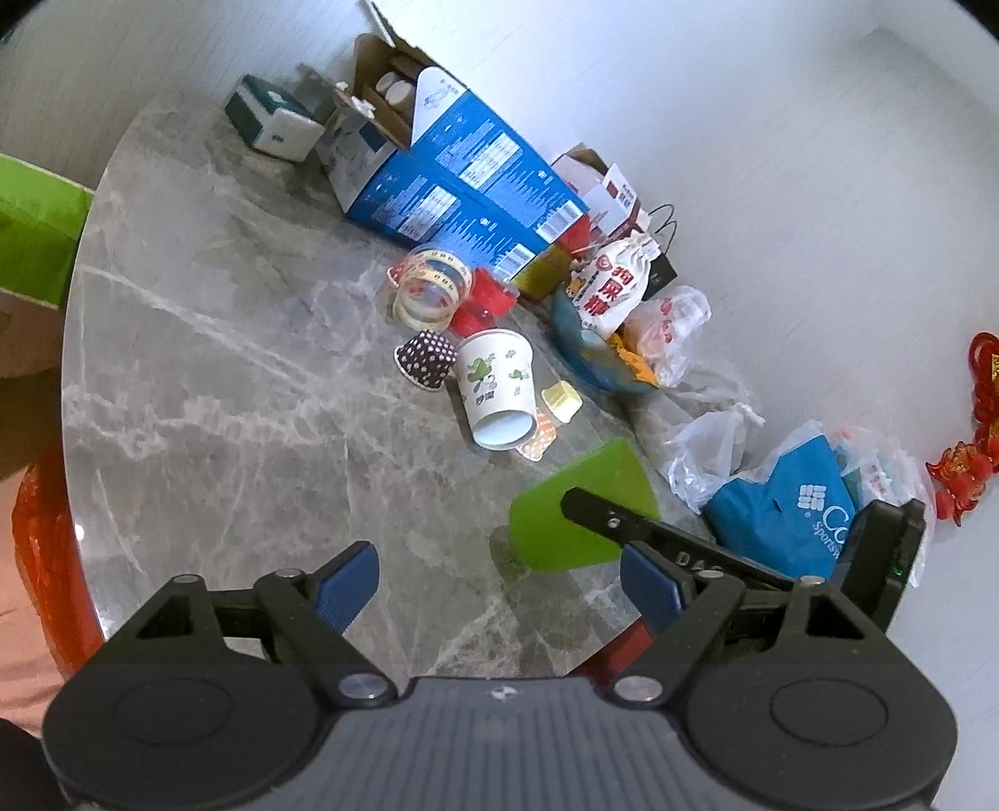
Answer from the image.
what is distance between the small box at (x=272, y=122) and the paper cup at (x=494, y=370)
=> Somewhere around 16.5 inches.
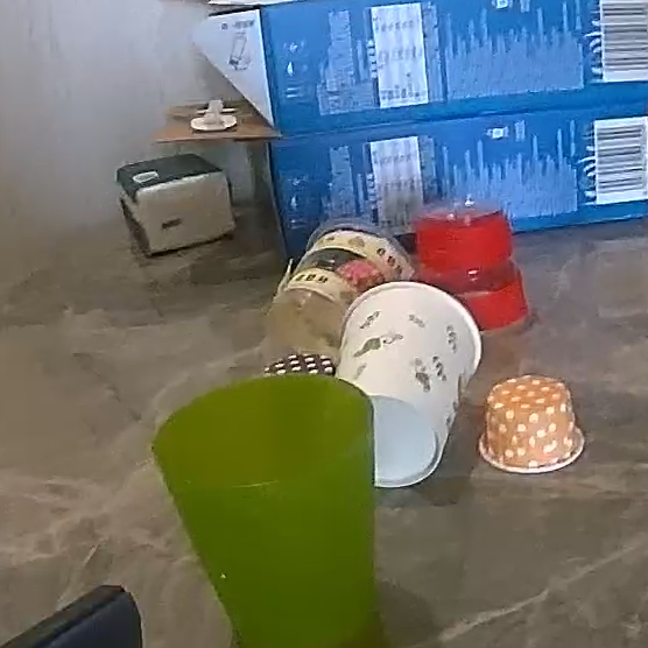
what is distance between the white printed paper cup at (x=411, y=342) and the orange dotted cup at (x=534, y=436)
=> Somewhere around 2.7 inches.
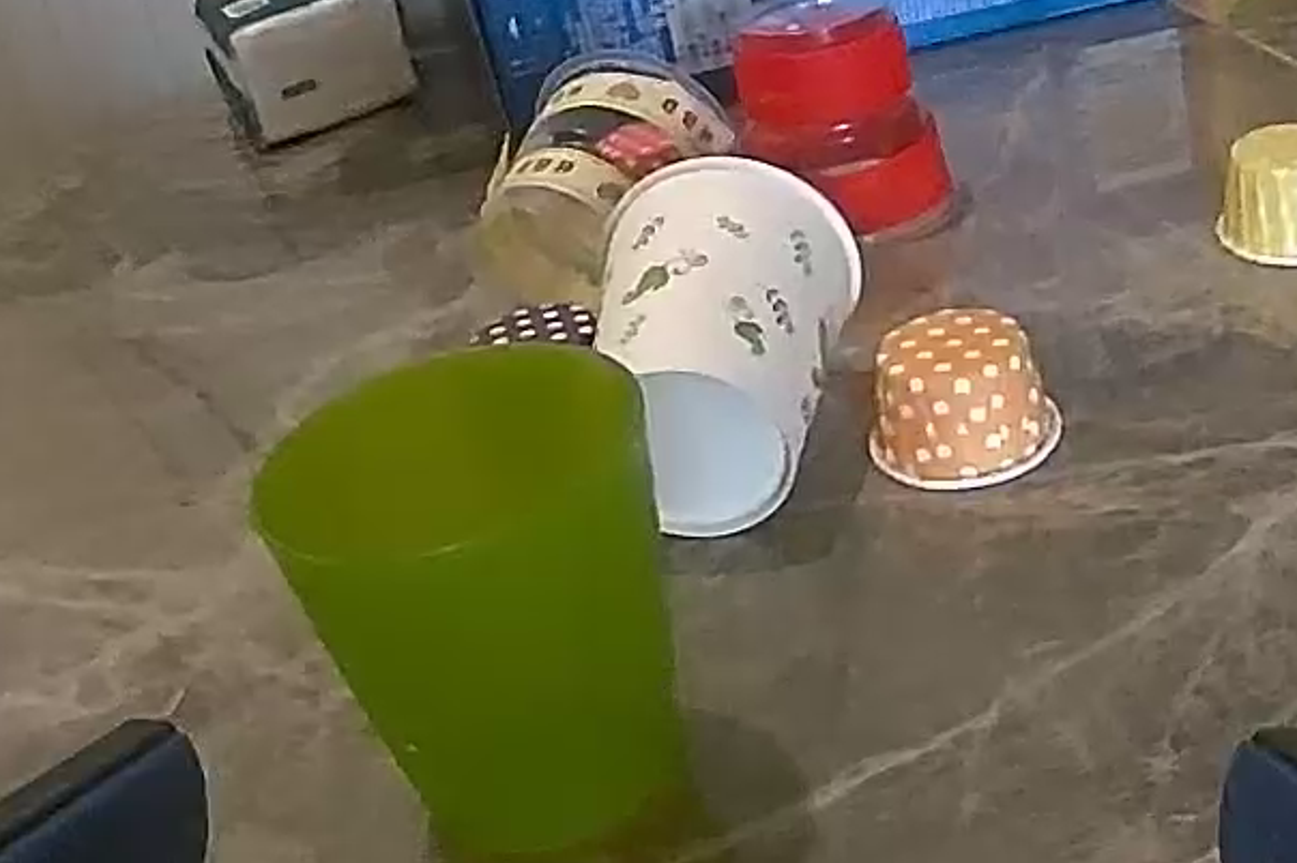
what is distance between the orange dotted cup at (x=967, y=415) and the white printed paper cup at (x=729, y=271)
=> Somewhere around 2.7 inches.
